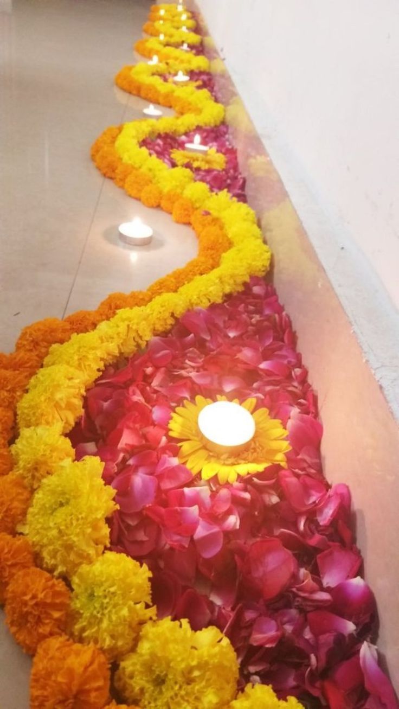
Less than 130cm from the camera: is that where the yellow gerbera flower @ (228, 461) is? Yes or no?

yes

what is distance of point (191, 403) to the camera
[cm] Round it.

The distance from the camera to point (191, 403) comes out to 64cm.

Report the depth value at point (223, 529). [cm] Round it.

The camera is separated from point (223, 529) by 55cm.

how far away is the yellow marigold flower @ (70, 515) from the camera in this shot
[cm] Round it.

The yellow marigold flower @ (70, 515) appears at a camera distance of 53cm.

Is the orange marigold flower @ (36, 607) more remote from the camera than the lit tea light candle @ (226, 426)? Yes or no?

no

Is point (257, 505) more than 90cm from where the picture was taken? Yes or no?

no

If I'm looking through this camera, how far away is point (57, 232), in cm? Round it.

By my estimate, point (57, 232) is 87cm from the camera.

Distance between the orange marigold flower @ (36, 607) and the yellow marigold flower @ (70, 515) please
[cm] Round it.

Measured point to point, the orange marigold flower @ (36, 607) and the yellow marigold flower @ (70, 515) are 5cm apart.

